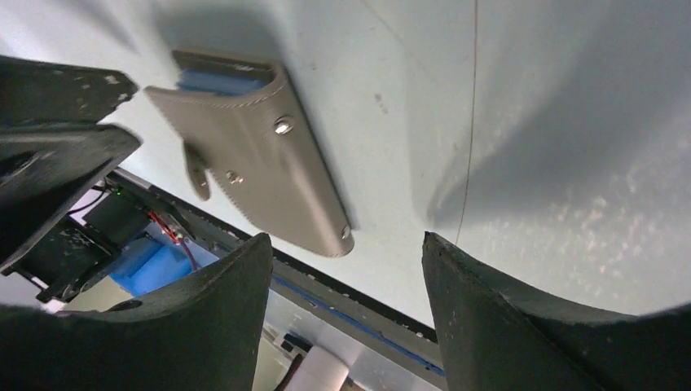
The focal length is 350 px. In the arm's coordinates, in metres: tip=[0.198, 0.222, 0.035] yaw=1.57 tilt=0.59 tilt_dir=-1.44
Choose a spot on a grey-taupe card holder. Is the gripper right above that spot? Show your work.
Grey-taupe card holder: pixel (240, 126)
Going straight down, the gripper lands at: (374, 201)
Error right in the picture ≈ -0.048 m
Error up in the picture ≈ 0.038 m
Picture right, in the arm's axes = (cos(yaw), sin(yaw)) = (cos(1.57), sin(1.57)) = (0.001, 1.000)
Picture up, in the arm's axes = (-sin(yaw), cos(yaw)) = (-1.000, 0.001)
Move = error right × picture right + error up × picture up = -0.048 × (0.001, 1.000) + 0.038 × (-1.000, 0.001) = (-0.038, -0.048) m
Goal = tip + move = (0.198, 0.222) + (-0.038, -0.048) = (0.160, 0.174) m
Length of the move = √((-0.038)² + (-0.048)²) = 0.061 m
Lined up (within 0.02 m)? 0.061 ≥ 0.02, so no
